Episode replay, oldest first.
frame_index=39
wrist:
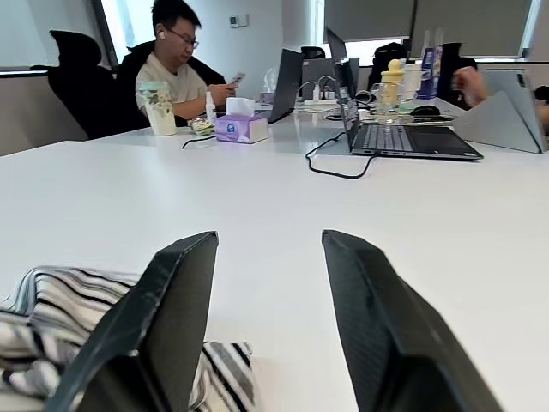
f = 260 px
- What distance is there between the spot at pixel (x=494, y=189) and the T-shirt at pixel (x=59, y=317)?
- I'd say 0.541 m.
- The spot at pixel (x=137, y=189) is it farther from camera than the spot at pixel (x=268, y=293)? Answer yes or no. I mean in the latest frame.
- yes
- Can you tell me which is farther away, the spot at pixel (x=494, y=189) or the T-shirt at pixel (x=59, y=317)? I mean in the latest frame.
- The spot at pixel (x=494, y=189) is the more distant one.
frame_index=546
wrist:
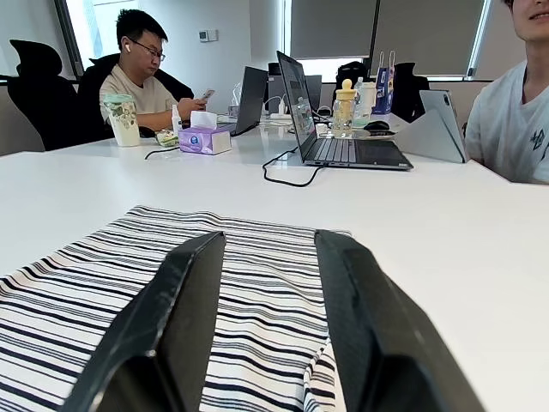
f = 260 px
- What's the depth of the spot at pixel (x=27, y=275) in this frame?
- The camera is 0.261 m from the spot at pixel (x=27, y=275).
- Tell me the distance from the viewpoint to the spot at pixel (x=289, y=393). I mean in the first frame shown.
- It's roughly 0.152 m from the lens.
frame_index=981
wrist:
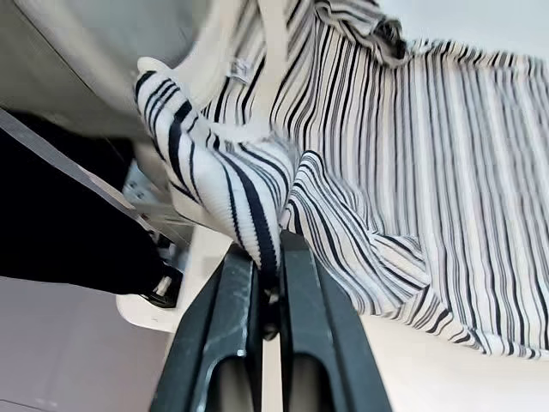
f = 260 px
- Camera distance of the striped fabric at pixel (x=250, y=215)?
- 0.075 m from the camera.
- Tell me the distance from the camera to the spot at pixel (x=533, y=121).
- 0.255 m or so.
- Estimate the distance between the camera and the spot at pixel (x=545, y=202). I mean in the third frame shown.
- Depth: 0.226 m.
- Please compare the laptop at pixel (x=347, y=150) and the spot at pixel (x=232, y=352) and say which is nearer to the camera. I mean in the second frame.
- It looks like the spot at pixel (x=232, y=352) is nearer.
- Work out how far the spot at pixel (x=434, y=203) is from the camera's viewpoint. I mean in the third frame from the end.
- Looks like 0.364 m.
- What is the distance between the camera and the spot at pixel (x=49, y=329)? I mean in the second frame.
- Close to 0.206 m.
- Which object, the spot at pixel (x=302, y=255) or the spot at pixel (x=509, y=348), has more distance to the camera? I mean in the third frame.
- I'd go with the spot at pixel (x=509, y=348).
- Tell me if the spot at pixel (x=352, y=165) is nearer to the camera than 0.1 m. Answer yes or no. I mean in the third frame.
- no
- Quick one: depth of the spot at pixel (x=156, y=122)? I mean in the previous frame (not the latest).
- I'd say 1.102 m.
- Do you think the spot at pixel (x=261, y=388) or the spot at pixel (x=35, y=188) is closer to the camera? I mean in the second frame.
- The spot at pixel (x=261, y=388) sits closer.
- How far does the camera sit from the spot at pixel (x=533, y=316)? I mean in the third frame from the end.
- I'd estimate 0.196 m.
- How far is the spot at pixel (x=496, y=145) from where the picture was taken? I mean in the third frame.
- Approximately 0.250 m.
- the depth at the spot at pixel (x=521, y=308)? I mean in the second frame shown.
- Looks like 0.229 m.
